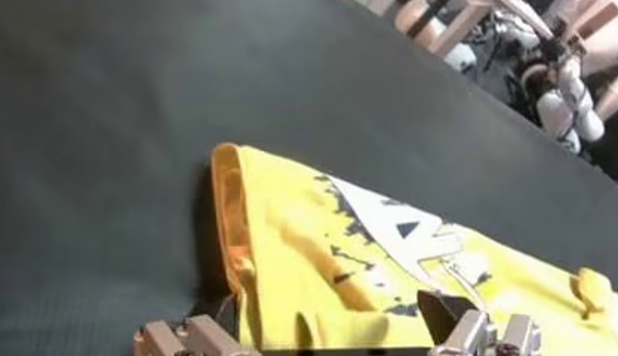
Measured from the camera, the surface at (522, 11) is 144cm away.
The surface at (143, 157) and the surface at (37, 54) sit about 7cm from each other.
Comparing the surface at (143, 157) with the surface at (569, 57), the nearer to the camera is the surface at (143, 157).
Between the surface at (466, 52) and the surface at (246, 202), the one that lies farther from the camera is the surface at (466, 52).
Between the surface at (37, 54) and the surface at (525, 103), the nearer to the camera turns out to be the surface at (37, 54).
The segment joining the surface at (525, 103) and the surface at (246, 202) has a length of 235cm.
